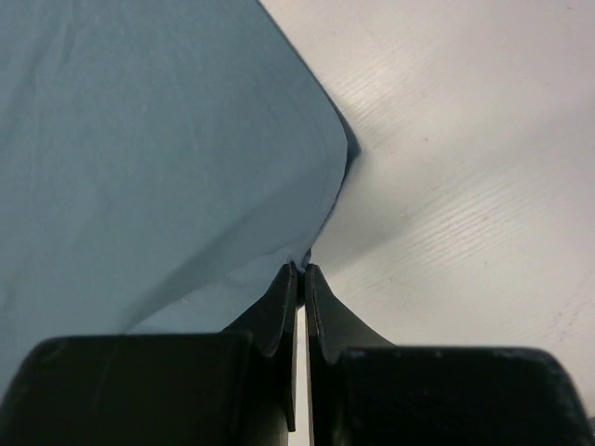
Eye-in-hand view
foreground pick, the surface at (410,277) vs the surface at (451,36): The surface at (451,36)
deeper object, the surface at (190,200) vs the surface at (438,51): The surface at (190,200)
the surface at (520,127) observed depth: 24.5cm
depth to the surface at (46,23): 30.0cm
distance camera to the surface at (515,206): 25.5cm
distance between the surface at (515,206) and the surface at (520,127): 5.4cm
